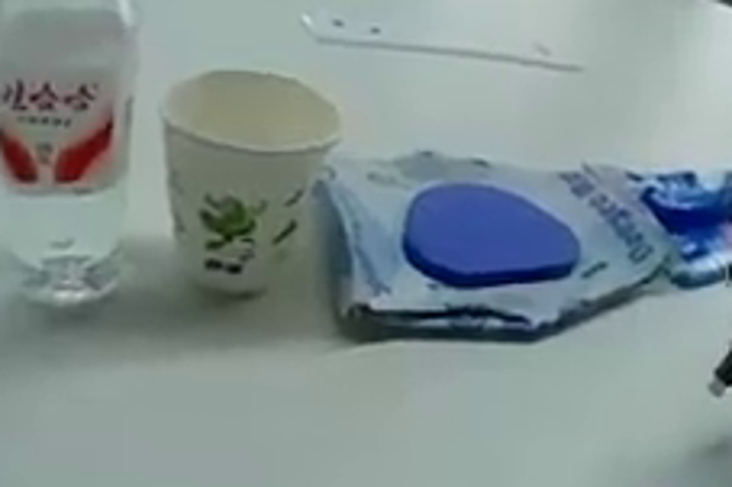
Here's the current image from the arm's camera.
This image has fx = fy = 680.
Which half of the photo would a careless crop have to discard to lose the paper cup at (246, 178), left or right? Left.
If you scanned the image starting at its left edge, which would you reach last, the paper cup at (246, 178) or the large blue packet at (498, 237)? The large blue packet.
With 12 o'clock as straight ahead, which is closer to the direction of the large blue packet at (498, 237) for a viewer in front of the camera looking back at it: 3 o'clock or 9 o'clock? 9 o'clock.
